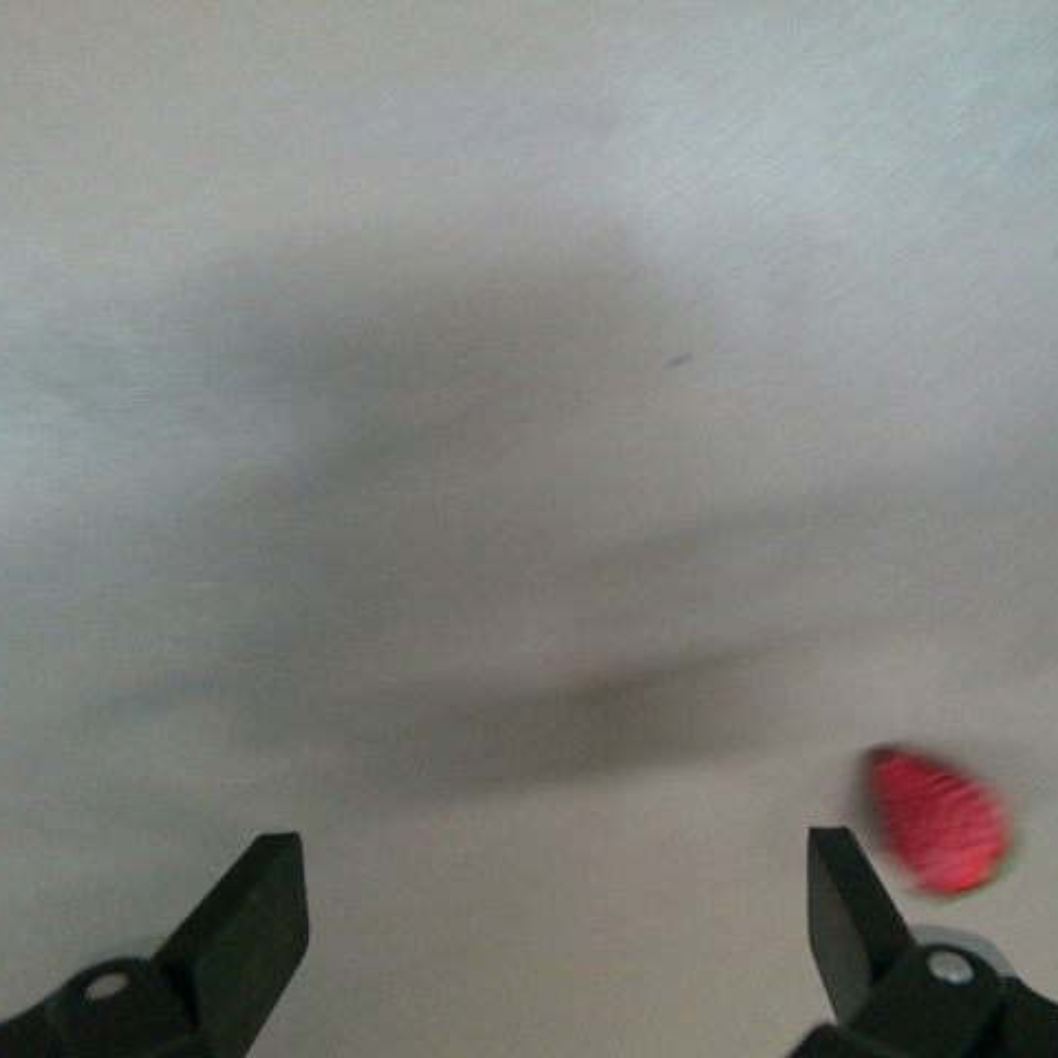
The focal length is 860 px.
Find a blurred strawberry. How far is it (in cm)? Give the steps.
Pixel: (937, 821)
Endpoints: (885, 855), (974, 776)
Apparent span = √((974 - 885)² + (855 - 776)²) = 119 px
Real span ≈ 3.0 cm
Depth = focal length × real span / apparent span = 860 × 3.0 / 119 = 21.7 cm
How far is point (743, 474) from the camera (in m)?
0.197
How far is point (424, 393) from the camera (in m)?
0.190
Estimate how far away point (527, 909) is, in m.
0.235
